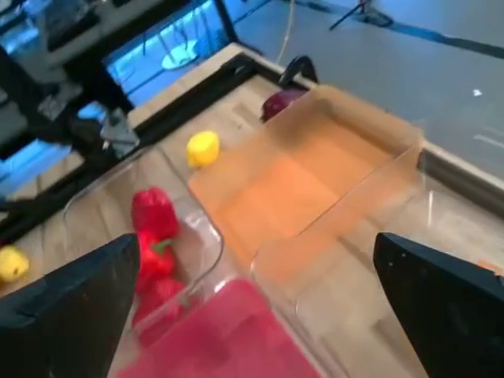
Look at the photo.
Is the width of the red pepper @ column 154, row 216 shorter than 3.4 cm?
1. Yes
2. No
2
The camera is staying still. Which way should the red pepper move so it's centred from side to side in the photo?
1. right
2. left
1
